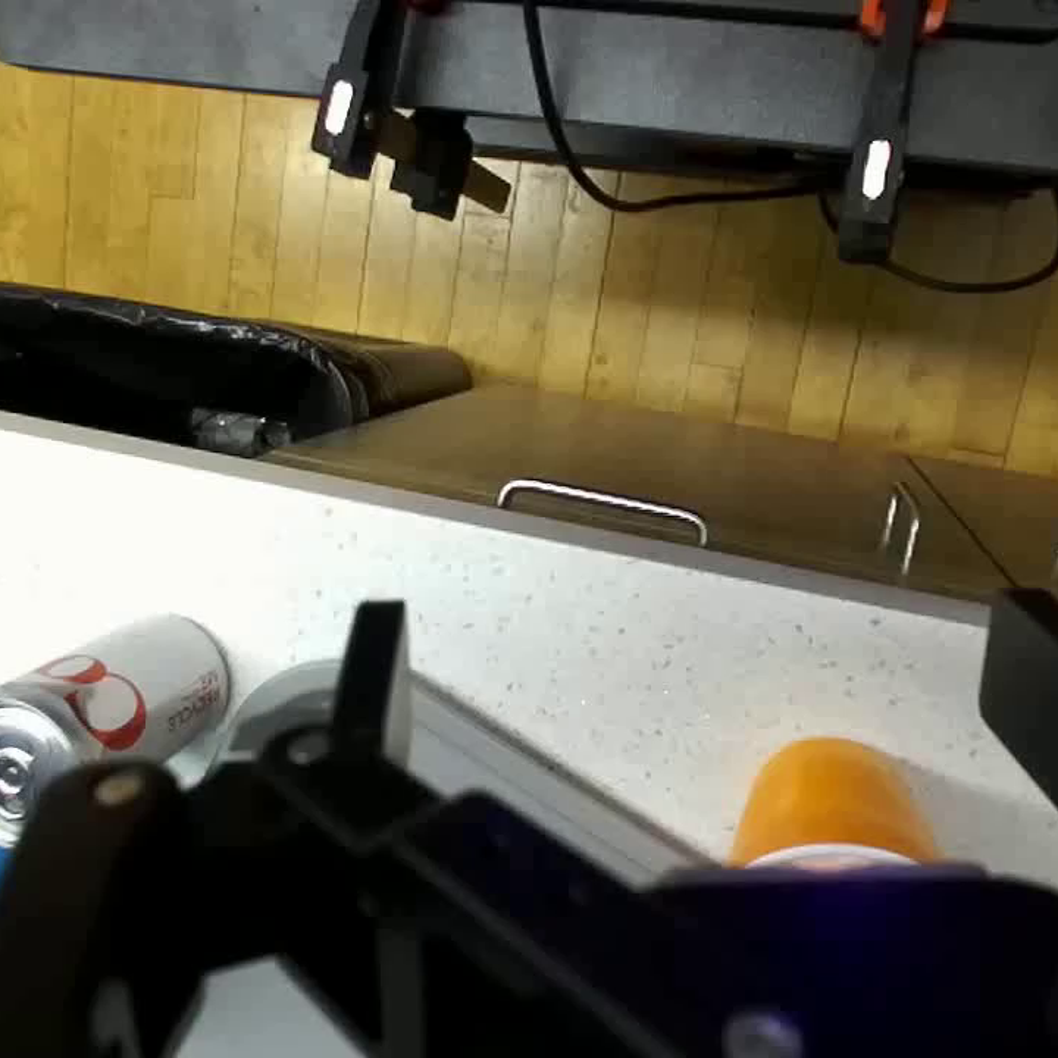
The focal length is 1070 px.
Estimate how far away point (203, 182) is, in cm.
132.5
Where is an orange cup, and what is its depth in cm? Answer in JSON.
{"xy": [829, 817], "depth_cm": 32.6}
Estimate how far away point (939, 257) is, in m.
1.129
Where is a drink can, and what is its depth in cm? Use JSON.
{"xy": [130, 695], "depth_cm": 38.8}
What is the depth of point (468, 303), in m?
1.267
